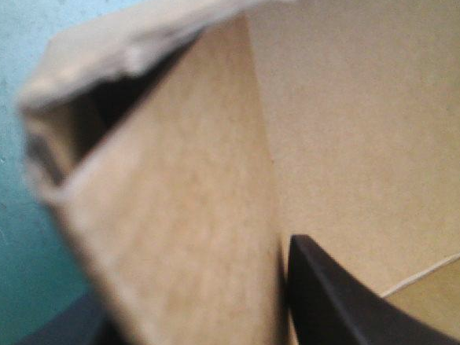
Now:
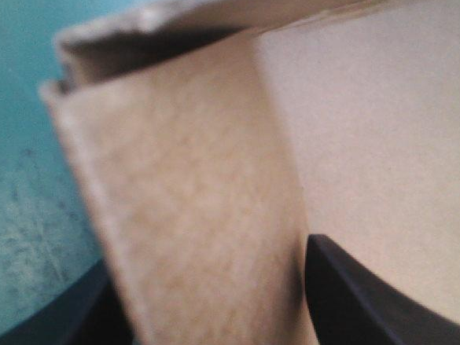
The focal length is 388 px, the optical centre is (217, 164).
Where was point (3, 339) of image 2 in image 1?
on the gripper
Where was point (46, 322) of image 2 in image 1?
on the gripper
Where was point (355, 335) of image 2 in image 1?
on the gripper
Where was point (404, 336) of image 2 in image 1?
on the gripper
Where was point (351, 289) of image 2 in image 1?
on the gripper
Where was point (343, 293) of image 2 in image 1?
on the gripper
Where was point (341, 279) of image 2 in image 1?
on the gripper
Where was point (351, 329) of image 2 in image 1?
on the gripper
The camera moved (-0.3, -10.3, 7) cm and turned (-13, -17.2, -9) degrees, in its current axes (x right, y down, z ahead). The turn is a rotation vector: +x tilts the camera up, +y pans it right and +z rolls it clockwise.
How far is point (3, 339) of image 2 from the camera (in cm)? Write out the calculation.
Same point in image 1: it moves with the camera, so can't triangulate
Depth by eye ≈ 7.1 cm
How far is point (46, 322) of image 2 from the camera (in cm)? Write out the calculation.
Same point in image 1: it moves with the camera, so can't triangulate
Depth by eye ≈ 7.6 cm
